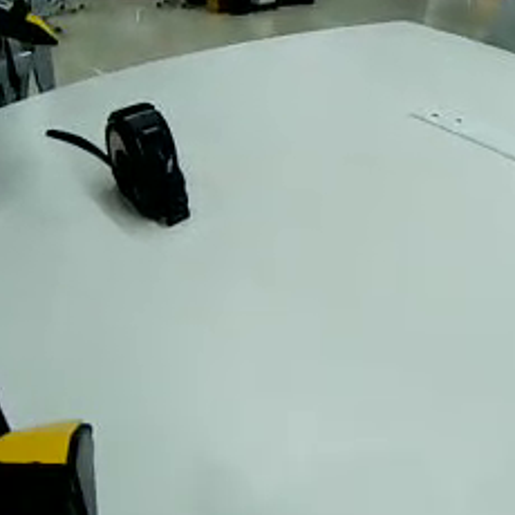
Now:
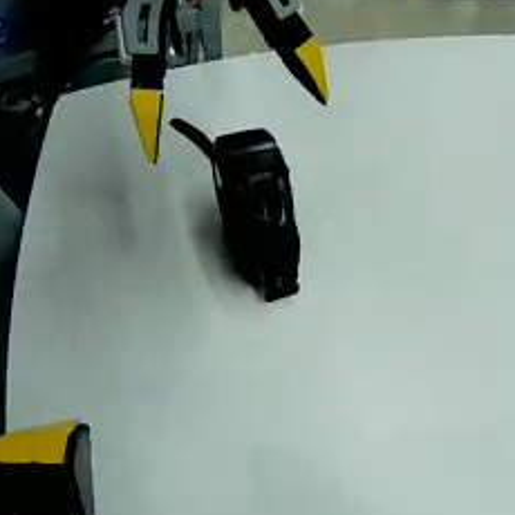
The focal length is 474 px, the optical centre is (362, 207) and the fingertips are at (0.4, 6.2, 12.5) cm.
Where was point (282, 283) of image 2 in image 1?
[177, 210]
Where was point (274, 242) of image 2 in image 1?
[165, 184]
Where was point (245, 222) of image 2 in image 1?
[139, 174]
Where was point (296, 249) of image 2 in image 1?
[183, 184]
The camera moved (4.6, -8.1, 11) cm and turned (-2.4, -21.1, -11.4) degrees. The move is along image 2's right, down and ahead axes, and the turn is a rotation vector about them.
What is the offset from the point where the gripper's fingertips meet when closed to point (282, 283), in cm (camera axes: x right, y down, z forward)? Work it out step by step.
Same point in image 1: (177, 210)
Lens distortion: small
Corrected for the turn = (177, 210) rotated by (2.4, 21.1, 11.4) degrees = (364, 173)
Shift in y = 173 - 283 = -110 px
Pixels from centre = 173 - 207 = -34 px
Depth = (focal length * move down - pixels from centre * move ahead) / shift = (474 * (-8.1) - (-34) * 11) / (-110) = (-3839.4 - (-374)) / (-110) = -3465.4 / (-110) = 31.5 cm
Right of the camera: about -5.4 cm
Down from the camera: about 5.2 cm
From the fingertips = (right, down, depth) - fingertips = (-5.4, 5.2, 31.5) - (0.4, 6.2, 12.5) = (-5.8, -1.0, 19.0) cm
Between the fingers? no
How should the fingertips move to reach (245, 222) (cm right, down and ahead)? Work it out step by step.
Same point in image 1: (139, 174)
Lens distortion: too large to triangulate
Depth by eye: about 29.6 cm
Right of the camera: about -7.5 cm
Down from the camera: about 1.0 cm
From the fingertips = (right, down, depth) - fingertips = (-7.5, 1.0, 29.6) - (0.4, 6.2, 12.5) = (-7.9, -5.2, 17.1) cm
Between the fingers? no
